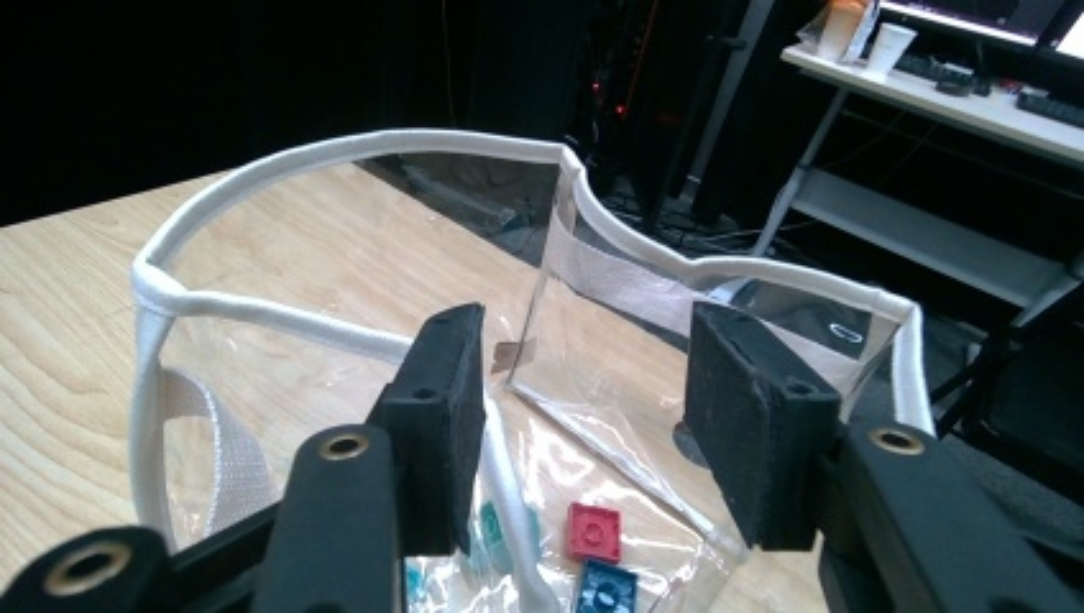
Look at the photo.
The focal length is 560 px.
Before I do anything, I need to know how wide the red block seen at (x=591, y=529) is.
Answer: Roughly 3.1cm
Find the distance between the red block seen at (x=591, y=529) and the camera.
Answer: Roughly 33.0cm
